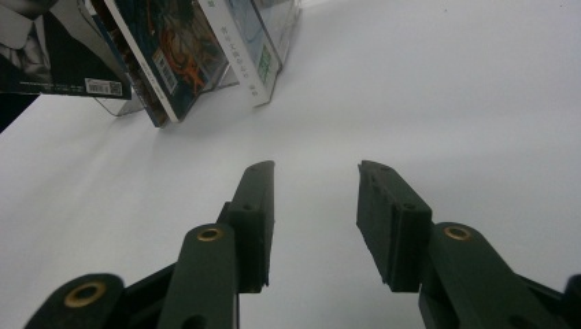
Where along the depth axis is the surface at (373,37), counting from the camera? -> Approximately 27.1 cm.
Can you tell how far the surface at (359,221) is from the camera? -> Approximately 10.5 cm.
Judging from the image, how far is the surface at (373,37) from the surface at (322,150)? -> Approximately 13.6 cm.
Which has more distance from the camera: the surface at (433,196) or the surface at (322,150)? -> The surface at (322,150).
